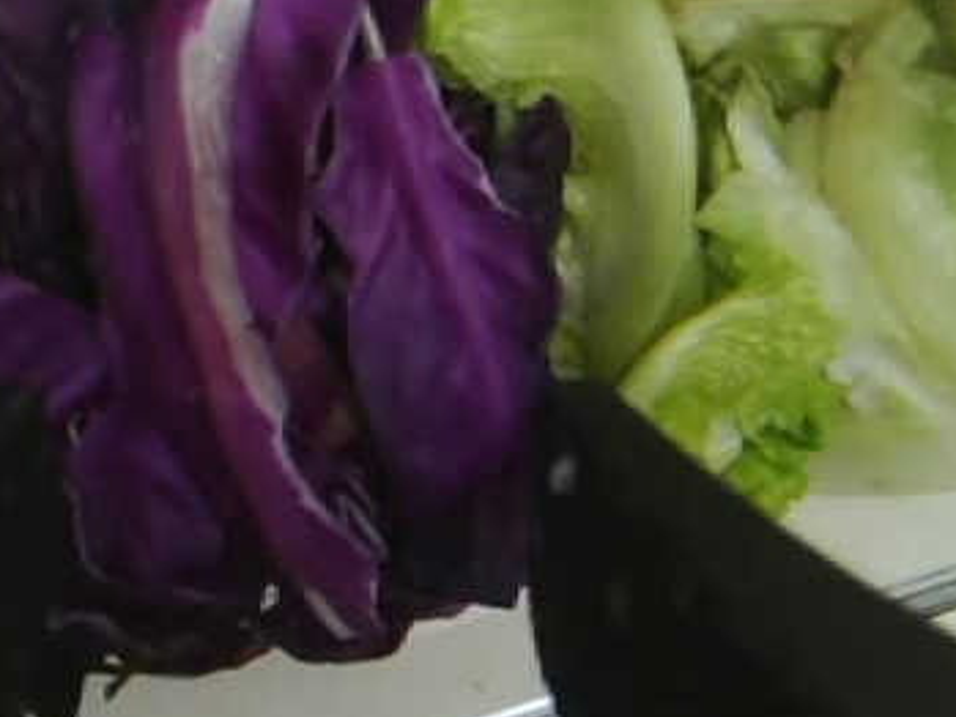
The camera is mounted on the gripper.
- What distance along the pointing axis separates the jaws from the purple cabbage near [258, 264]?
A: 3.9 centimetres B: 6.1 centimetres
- B
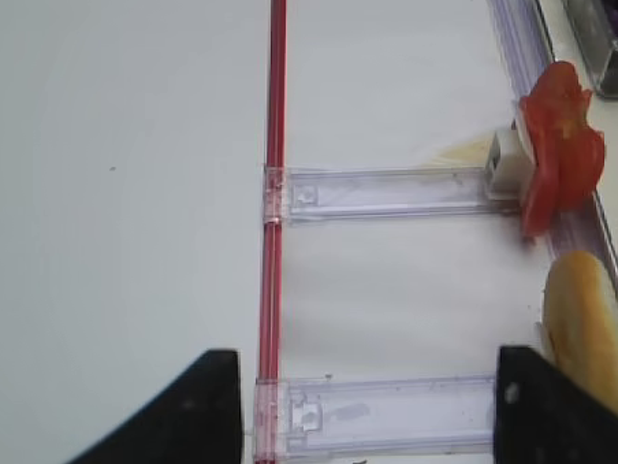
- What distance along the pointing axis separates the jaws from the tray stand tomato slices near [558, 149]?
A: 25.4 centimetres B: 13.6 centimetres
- A
